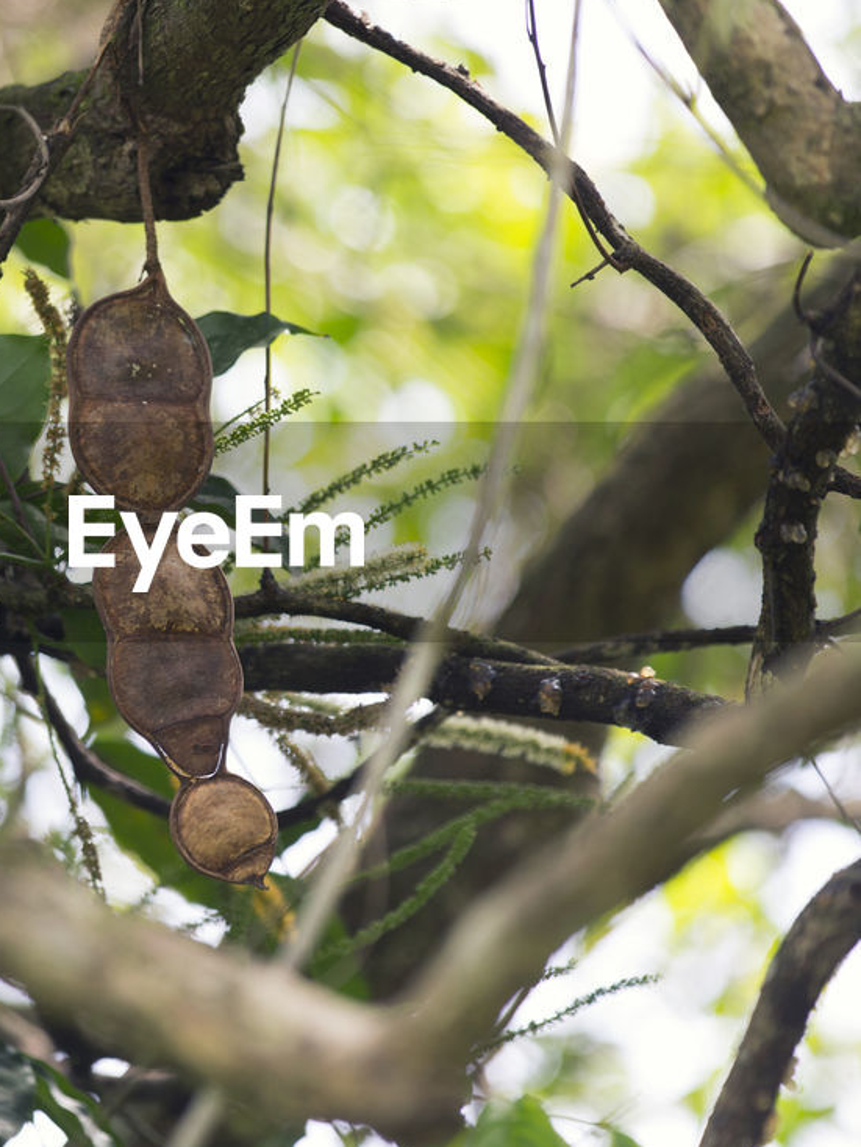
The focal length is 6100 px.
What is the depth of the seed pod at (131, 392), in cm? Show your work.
Edge pixels: (155, 271), (154, 513)
True span: about 15.1 cm
Span in pixels = sqrt((155 - 154)^2 + (513 - 271)^2) = 242 px
Distance from the camera = focal length * true span / span in pixels = 6100 * 15.1 / 242 = 380.6 cm
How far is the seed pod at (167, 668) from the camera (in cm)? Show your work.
Edge pixels: (170, 535), (210, 774)
True span: about 15.0 cm
Span in pixels = sqrt((210 - 170)^2 + (774 - 535)^2) = 242 px
Distance from the camera = focal length * true span / span in pixels = 6100 * 15.0 / 242 = 378.1 cm
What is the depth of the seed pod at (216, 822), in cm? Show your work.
Edge pixels: (226, 771), (226, 882)
True span: about 6.8 cm
Span in pixels = 882 - 771 = 111 px
Distance from the camera = focal length * true span / span in pixels = 6100 * 6.8 / 111 = 373.7 cm
